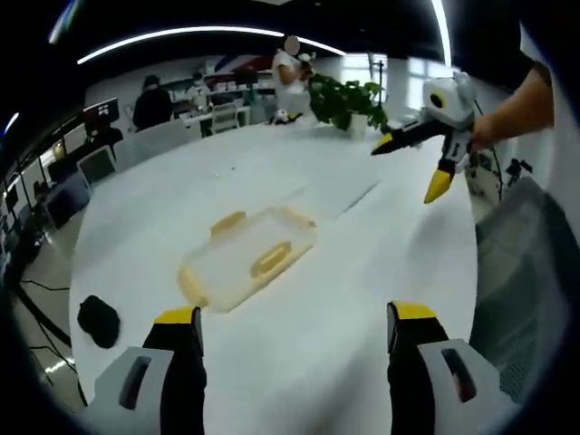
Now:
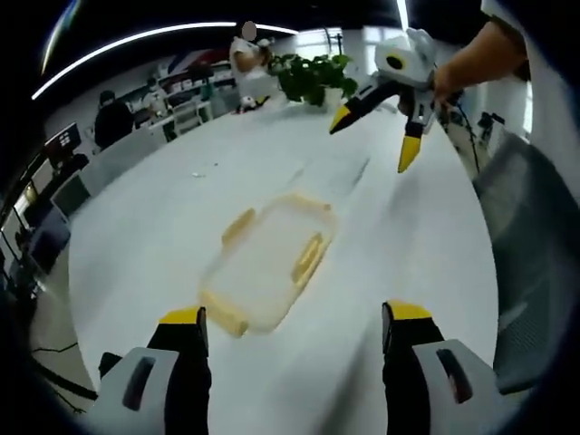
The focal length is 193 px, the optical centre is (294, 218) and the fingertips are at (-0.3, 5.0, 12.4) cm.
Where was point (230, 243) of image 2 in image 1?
[218, 234]
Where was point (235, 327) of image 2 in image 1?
[196, 299]
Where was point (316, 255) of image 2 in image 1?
[283, 260]
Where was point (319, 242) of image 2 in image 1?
[287, 249]
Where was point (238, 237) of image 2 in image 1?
[227, 232]
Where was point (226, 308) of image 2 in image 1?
[195, 284]
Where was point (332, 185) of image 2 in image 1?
[325, 205]
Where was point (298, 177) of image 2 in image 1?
[298, 193]
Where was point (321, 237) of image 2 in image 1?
[290, 246]
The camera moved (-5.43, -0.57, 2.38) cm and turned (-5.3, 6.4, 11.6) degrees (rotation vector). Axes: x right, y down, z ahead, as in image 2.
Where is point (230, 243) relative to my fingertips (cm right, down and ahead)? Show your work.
Same point in image 1: (218, 234)
Lens distortion: small
Without the rotation = (218, 234) rotated by (5.3, -6.4, -11.6) degrees = (196, 234)
Disparity in x = 196 − 230 = -34 px
Pixels from centre = 196 − 294 = -98 px
Depth = (focal length × move right − pixels from centre × move ahead) / disparity = (193 × (-5.43) − (-98) × 2.38) / (-34) = (-1047.99 − (-233.24)) / (-34) = -814.75 / (-34) = 24.0 cm
Right of the camera ≈ -8.3 cm
Down from the camera ≈ 3.3 cm
From the fingertips = (right, down, depth) − fingertips = (-8.3, 3.3, 24.0) − (-0.3, 5.0, 12.4) = (-8.0, -1.7, 11.6) cm
Is that point where the fingertips would close? no
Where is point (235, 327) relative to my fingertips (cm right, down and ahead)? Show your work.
Same point in image 1: (196, 299)
Lens distortion: too large to triangulate
Depth by eye ≈ 15.6 cm
Right of the camera ≈ -5.7 cm
Down from the camera ≈ 10.4 cm
From the fingertips = (right, down, depth) − fingertips = (-5.7, 10.4, 15.6) − (-0.3, 5.0, 12.4) = (-5.4, 5.4, 3.2) cm
Is that point where the fingertips would close? no
